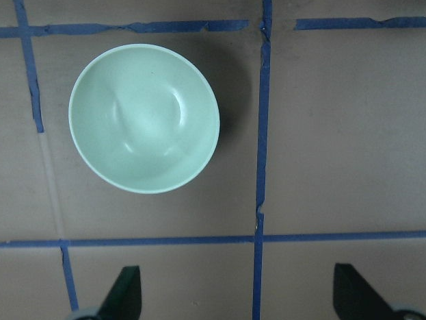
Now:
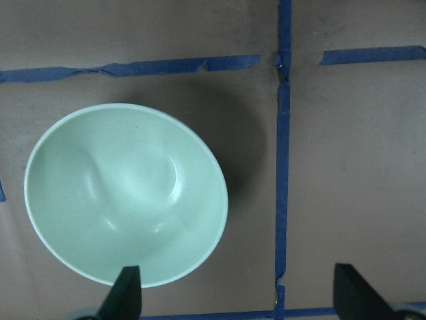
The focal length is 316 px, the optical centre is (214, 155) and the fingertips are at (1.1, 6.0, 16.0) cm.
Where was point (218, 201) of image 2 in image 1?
[211, 131]
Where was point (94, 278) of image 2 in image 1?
[116, 184]
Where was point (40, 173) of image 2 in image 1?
[80, 101]
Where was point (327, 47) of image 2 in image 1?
[299, 16]
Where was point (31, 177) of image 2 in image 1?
[75, 103]
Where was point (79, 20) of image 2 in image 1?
out of view
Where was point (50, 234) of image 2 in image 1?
[86, 151]
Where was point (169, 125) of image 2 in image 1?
[179, 66]
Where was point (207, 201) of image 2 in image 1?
[203, 131]
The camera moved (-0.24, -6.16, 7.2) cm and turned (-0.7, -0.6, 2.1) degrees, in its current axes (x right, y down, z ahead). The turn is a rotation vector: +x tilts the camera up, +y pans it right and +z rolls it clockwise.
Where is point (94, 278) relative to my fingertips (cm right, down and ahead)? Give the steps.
In image 1: (116, 184)
Lens distortion: small
Corrected for the turn = (116, 184) rotated by (0.7, 0.6, -2.1) degrees = (121, 184)
Disparity in y = 184 - 278 = -94 px
Pixels from centre = 184 - 155 = 29 px
Depth = (focal length × move down - pixels from centre × move ahead) / disparity = (316 × (-6.16) - 29 × 7.2) / (-94) = (-1946.56 - 208.8) / (-94) = -2155.36 / (-94) = 22.9 cm
Right of the camera = (x - centre x) × depth / focal length = (94 - 214) × 22.9 / 316 = -8.7 cm
Down from the camera = (y - centre y) × depth / focal length = (278 - 155) × 22.9 / 316 = 8.9 cm
Offset = (right, down, depth) - fingertips = (-8.7, 8.9, 22.9) - (1.1, 6.0, 16.0) = (-9.8, 2.9, 6.9) cm
Between the fingers? no
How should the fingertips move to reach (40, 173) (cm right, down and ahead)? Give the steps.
In image 1: (80, 101)
Lens distortion: small
Corrected for the turn = (80, 101) rotated by (0.7, 0.6, -2.1) degrees = (82, 102)
Disparity in y = 102 - 173 = -71 px
Pixels from centre = 102 - 155 = -53 px
Depth = (focal length × move down - pixels from centre × move ahead) / disparity = (316 × (-6.16) - (-53) × 7.2) / (-71) = (-1946.56 - (-381.6)) / (-71) = -1564.96 / (-71) = 22.0 cm
Right of the camera = (x - centre x) × depth / focal length = (40 - 214) × 22.0 / 316 = -12.1 cm
Down from the camera = (y - centre y) × depth / focal length = (173 - 155) × 22.0 / 316 = 1.3 cm
Offset = (right, down, depth) - fingertips = (-12.1, 1.3, 22.0) - (1.1, 6.0, 16.0) = (-13.2, -4.7, 6.0) cm
Between the fingers? no
